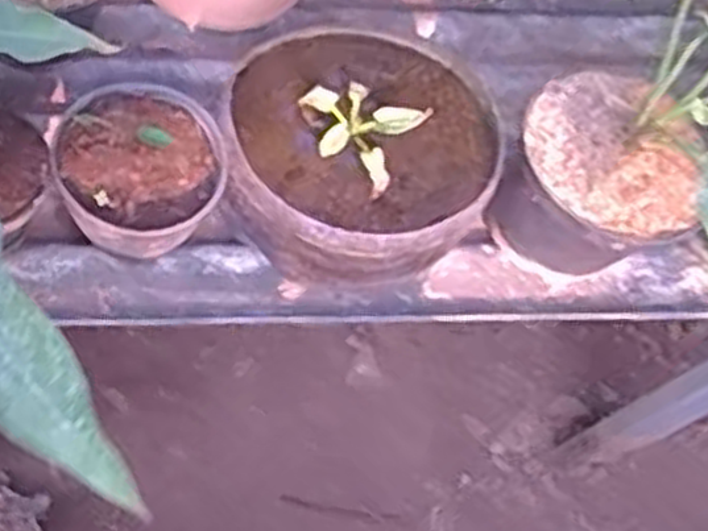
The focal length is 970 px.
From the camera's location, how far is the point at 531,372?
1.577 m

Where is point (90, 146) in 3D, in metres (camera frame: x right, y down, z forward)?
(-0.225, -0.103, 0.820)

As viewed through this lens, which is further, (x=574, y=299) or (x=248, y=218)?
(x=574, y=299)

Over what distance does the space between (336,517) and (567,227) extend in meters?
0.654

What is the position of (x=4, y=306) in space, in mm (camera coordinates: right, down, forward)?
(-163, 18, 436)

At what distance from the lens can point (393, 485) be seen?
143.1 centimetres

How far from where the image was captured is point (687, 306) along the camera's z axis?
1036mm

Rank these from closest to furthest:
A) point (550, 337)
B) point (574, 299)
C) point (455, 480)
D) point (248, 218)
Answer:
1. point (248, 218)
2. point (574, 299)
3. point (455, 480)
4. point (550, 337)

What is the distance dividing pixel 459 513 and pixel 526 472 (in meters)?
0.126

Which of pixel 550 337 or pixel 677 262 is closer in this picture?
pixel 677 262

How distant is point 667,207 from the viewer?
0.884m

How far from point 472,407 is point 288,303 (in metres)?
0.661

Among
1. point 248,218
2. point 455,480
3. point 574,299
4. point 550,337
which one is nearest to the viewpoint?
point 248,218

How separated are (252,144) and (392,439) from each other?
2.355ft

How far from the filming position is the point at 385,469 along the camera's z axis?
1439 millimetres

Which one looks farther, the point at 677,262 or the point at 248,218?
the point at 677,262

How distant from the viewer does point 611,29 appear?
1190 mm

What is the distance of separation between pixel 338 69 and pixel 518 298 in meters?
0.280

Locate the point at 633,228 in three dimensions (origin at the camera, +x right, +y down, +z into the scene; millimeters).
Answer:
(218, -27, 876)

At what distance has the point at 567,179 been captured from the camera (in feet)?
2.902

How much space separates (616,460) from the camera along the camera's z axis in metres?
1.540

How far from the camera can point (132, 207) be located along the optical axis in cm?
80.6

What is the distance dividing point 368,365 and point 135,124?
74.5 cm
